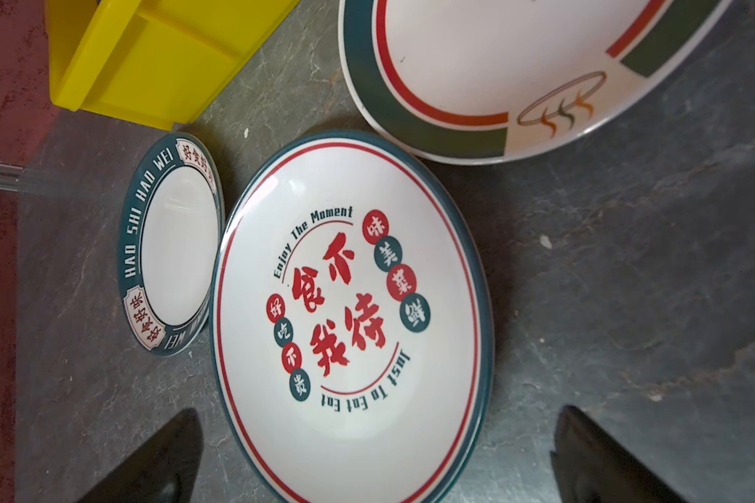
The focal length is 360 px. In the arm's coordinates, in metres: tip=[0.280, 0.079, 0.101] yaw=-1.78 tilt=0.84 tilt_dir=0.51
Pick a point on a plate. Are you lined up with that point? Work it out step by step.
Plate: pixel (516, 22)
Going straight down, the gripper lands at: (471, 379)
Error right in the image ≈ 0.022 m
Error up in the image ≈ 0.149 m
Image right, in the arm's axes = (cos(yaw), sin(yaw)) = (cos(-1.78), sin(-1.78)) = (-0.208, -0.978)
Image up, in the arm's axes = (-sin(yaw), cos(yaw)) = (0.978, -0.208)
Move = error right * image right + error up * image up = 0.022 * (-0.208, -0.978) + 0.149 * (0.978, -0.208) = (0.141, -0.053) m
New position = tip + move = (0.280, 0.079) + (0.141, -0.053) = (0.421, 0.026) m
Distance to move = sqrt(0.141^2 + (-0.053)^2) = 0.151 m
Lined up (within 0.02 m)? 0.151 >= 0.02, so no
